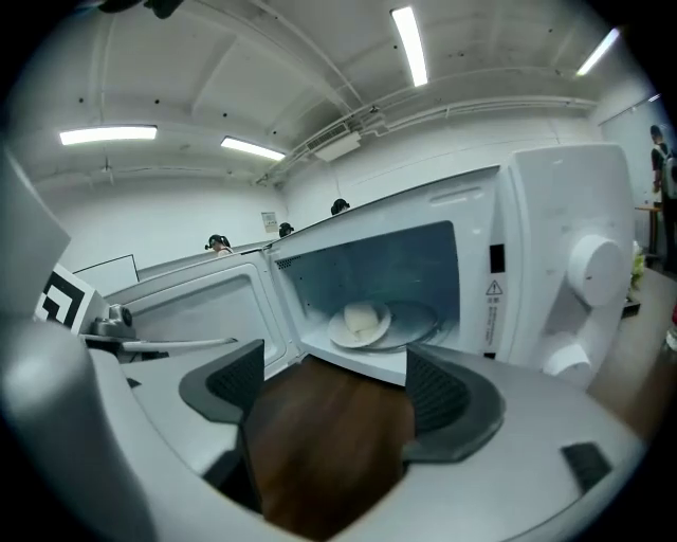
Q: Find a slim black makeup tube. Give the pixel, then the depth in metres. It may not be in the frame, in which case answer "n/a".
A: n/a
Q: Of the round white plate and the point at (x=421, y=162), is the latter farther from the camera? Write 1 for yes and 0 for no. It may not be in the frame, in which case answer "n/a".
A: 1
